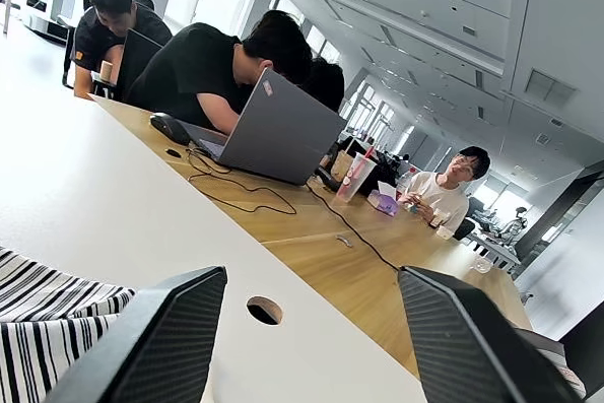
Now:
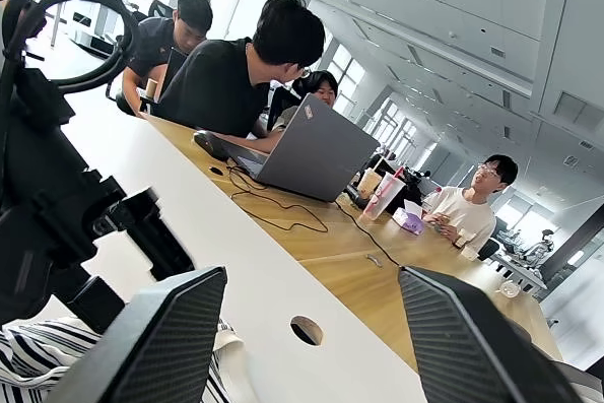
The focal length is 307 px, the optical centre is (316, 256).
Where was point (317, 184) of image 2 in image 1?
[285, 166]
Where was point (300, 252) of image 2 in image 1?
[264, 233]
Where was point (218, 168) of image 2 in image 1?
[176, 150]
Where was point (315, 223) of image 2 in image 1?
[282, 206]
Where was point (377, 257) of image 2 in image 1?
[347, 237]
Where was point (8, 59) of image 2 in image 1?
out of view
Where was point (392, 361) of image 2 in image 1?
[356, 337]
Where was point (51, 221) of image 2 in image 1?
moved
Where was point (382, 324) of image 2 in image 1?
[348, 302]
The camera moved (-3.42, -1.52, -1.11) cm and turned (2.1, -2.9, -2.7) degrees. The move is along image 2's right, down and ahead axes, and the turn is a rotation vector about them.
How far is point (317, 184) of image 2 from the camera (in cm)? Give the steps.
Match in image 1: (285, 166)
Lens distortion: small
Without the rotation = (285, 166) rotated by (-2.1, 2.9, 2.7) degrees = (305, 177)
Disparity in x = 305 - 317 = -12 px
Pixels from centre = 305 - 316 = -11 px
Depth = (focal length * move right - pixels from centre * move ahead) / disparity = (307 * (-3.42) - (-11) * (-1.11)) / (-12) = (-1049.94 - 12.21) / (-12) = -1062.15 / (-12) = 88.5 cm
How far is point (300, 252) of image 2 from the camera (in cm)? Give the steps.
Match in image 1: (264, 233)
Lens distortion: small
Without the rotation = (264, 233) rotated by (-2.1, 2.9, 2.7) degrees = (281, 242)
Disparity in x = 281 - 300 = -19 px
Pixels from centre = 281 - 316 = -35 px
Depth = (focal length * move right - pixels from centre * move ahead) / disparity = (307 * (-3.42) - (-35) * (-1.11)) / (-19) = (-1049.94 - 38.85) / (-19) = -1088.79 / (-19) = 57.3 cm
